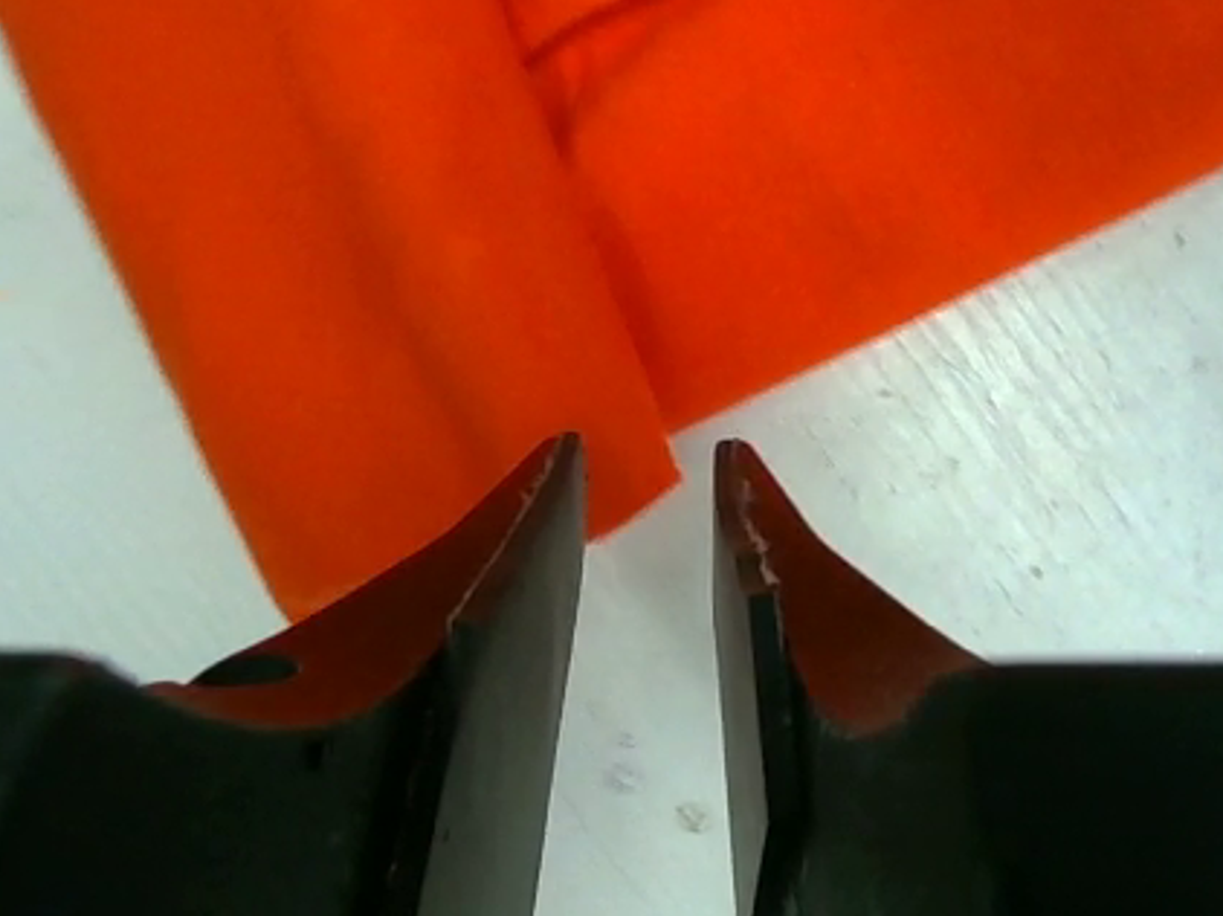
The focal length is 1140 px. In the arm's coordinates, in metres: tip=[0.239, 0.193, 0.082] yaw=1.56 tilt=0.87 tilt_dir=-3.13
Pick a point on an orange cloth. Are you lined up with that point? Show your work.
Orange cloth: pixel (540, 33)
Going straight down, the gripper lands at: (666, 432)
Offset right in the image ≈ -0.024 m
Offset up in the image ≈ 0.071 m
Image right, in the arm's axes = (cos(yaw), sin(yaw)) = (cos(1.56), sin(1.56)) = (0.011, 1.000)
Image up, in the arm's axes = (-sin(yaw), cos(yaw)) = (-1.000, 0.011)
Move = offset right × image right + offset up × image up = -0.024 × (0.011, 1.000) + 0.071 × (-1.000, 0.011) = (-0.071, -0.023) m
New position = tip + move = (0.239, 0.193) + (-0.071, -0.023) = (0.168, 0.170) m
Length of the move = √((-0.071)² + (-0.023)²) = 0.075 m
Lined up (within 0.02 m)? 0.075 ≥ 0.02, so no
